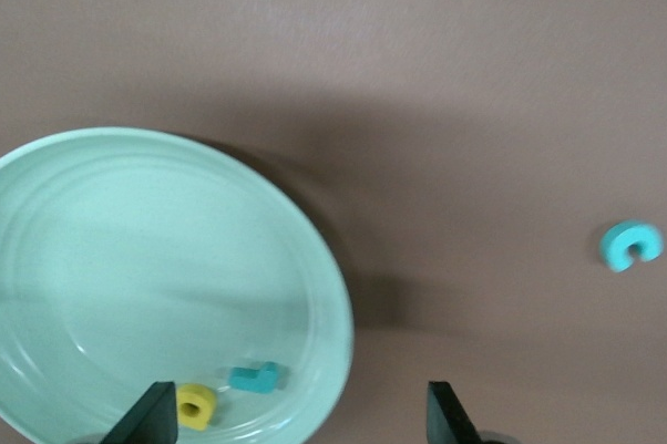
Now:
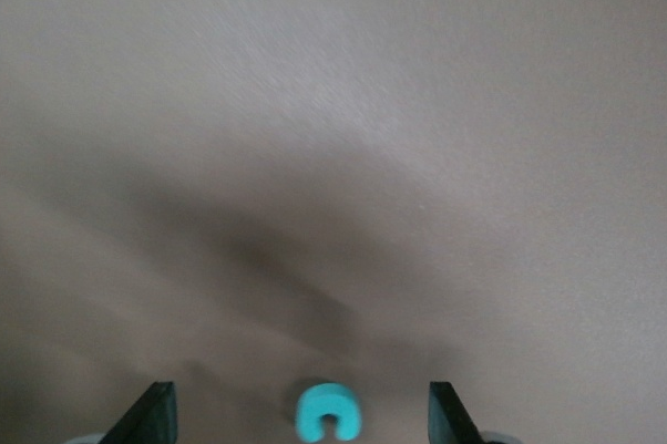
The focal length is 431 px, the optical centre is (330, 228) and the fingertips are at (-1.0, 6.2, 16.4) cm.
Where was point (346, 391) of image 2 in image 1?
[646, 223]
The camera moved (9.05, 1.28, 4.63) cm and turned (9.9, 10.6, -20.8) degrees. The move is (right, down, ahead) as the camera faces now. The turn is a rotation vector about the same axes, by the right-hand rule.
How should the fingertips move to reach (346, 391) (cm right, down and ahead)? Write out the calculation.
In image 1: (646, 223)
Lens distortion: small
With the camera's turn undone = (646, 223) rotated by (-9.9, -10.6, 20.8) degrees = (517, 385)
Parallax in x = 517 - 346 = 171 px
Pixels from centre = 517 - 330 = 187 px
Depth = (focal length * move right - pixels from centre * move ahead) / parallax = (431 * 9.05 - 187 * 4.63) / 171 = (3900.55 - 865.81) / 171 = 3034.74 / 171 = 17.7 cm
Right of the camera = (x - centre x) * depth / focal length = (346 - 330) * 17.7 / 431 = 0.7 cm
Down from the camera = (y - centre y) * depth / focal length = (391 - 228) * 17.7 / 431 = 6.7 cm
From the fingertips = (right, down, depth) - fingertips = (0.7, 6.7, 17.7) - (-1.0, 6.2, 16.4) = (1.7, 0.5, 1.3) cm
Between the fingers? maybe
